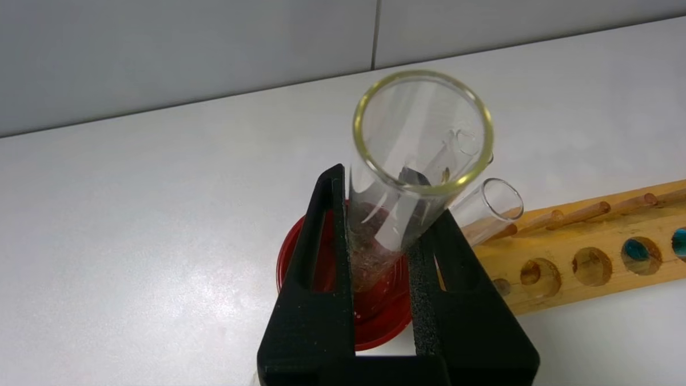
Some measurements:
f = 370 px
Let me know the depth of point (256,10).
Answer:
It's roughly 25.0 cm from the lens.
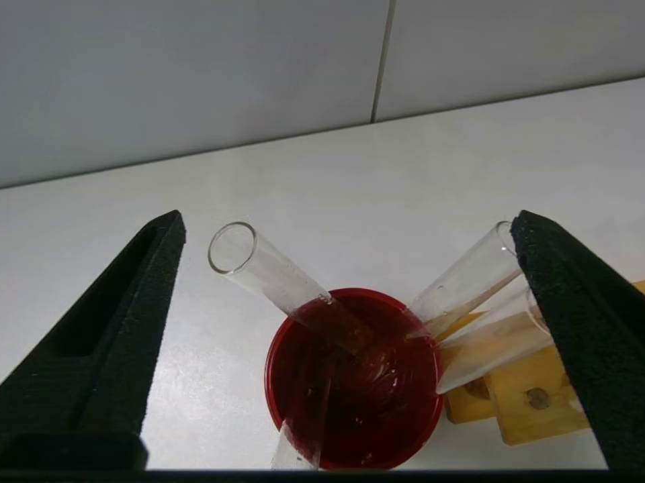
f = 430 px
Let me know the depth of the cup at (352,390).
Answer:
It's roughly 23.7 cm from the lens.
